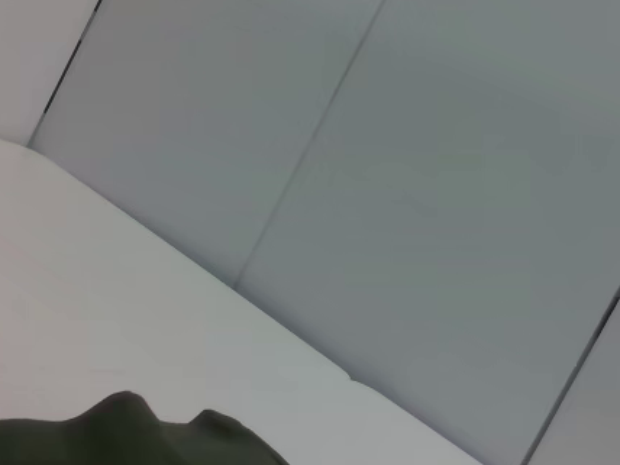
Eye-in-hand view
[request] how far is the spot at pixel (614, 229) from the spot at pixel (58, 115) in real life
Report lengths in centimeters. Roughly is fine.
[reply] 75 centimetres
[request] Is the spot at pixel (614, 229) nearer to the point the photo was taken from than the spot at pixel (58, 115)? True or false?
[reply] True
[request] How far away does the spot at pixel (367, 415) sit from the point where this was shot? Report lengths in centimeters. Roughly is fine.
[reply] 81 centimetres
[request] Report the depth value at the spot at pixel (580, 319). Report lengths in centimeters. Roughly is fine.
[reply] 84 centimetres
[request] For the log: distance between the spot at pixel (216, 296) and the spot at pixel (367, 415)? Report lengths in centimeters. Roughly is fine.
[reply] 24 centimetres
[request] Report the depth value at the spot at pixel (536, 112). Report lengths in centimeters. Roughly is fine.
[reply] 89 centimetres
